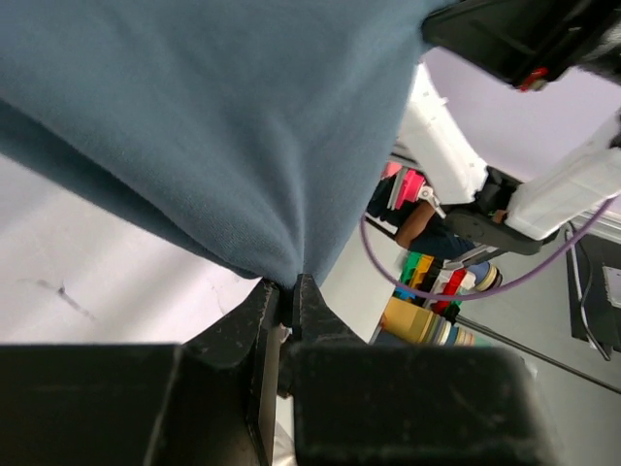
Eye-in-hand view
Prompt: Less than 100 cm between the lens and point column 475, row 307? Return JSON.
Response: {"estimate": false}

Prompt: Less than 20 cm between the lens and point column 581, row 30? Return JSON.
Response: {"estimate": false}

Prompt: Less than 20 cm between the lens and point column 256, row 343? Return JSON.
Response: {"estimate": true}

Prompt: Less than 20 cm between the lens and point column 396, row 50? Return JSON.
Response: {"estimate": false}

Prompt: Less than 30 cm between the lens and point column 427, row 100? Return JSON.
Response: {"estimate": false}

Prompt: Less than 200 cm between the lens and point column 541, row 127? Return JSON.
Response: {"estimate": true}

